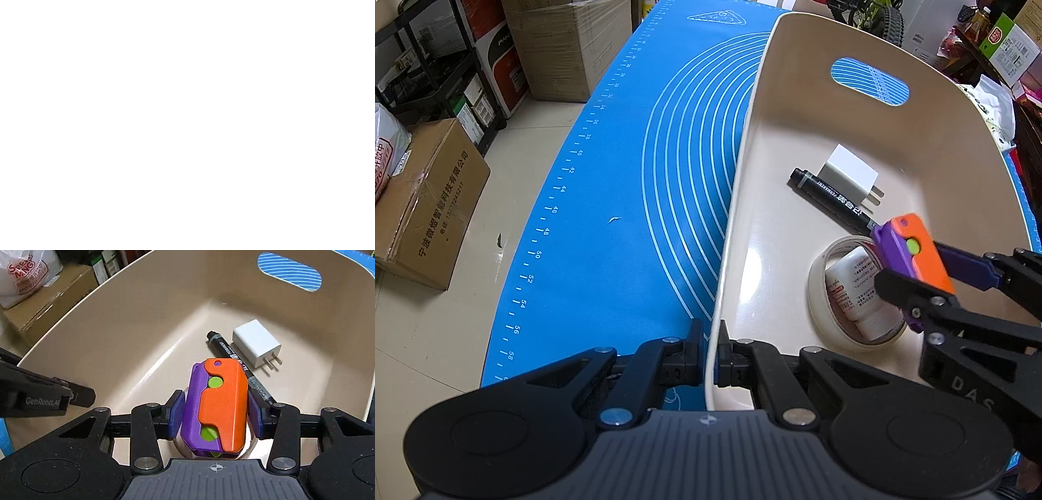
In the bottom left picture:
how wide would u say the white charger plug near <257, 347> is
In m, please.
0.05 metres, roughly.

